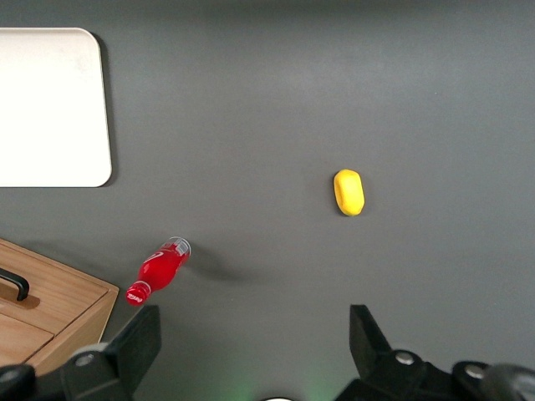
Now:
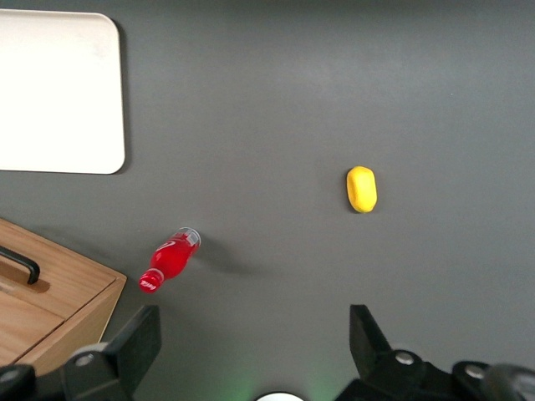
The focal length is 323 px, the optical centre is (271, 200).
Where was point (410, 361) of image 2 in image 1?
on the gripper
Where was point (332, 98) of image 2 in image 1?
[315, 102]
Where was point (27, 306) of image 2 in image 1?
[15, 323]
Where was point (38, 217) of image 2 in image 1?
[29, 232]
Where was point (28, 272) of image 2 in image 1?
[17, 289]
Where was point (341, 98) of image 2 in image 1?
[324, 102]
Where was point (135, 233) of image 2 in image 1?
[126, 244]
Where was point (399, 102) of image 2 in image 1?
[382, 103]
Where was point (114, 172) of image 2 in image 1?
[102, 185]
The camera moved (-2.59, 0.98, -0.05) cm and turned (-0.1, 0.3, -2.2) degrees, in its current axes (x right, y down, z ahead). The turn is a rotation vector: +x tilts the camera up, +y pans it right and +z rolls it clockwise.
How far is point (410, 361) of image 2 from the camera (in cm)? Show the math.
Same point in image 1: it moves with the camera, so can't triangulate
Depth by eye ≈ 9.2 cm
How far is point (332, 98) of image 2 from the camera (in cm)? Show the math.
Same point in image 1: (315, 102)
Lens distortion: small
Without the rotation = (315, 102) rotated by (0.1, -0.3, 2.2) degrees = (317, 103)
Shift in x = 317 − 332 = -15 px
Pixels from centre = 317 − 271 = 46 px
Depth = (focal length × move right − pixels from centre × move ahead) / shift = (323 × (-2.59) − 46 × (-0.05)) / (-15) = (-836.57 − (-2.3)) / (-15) = -834.27 / (-15) = 55.6 cm
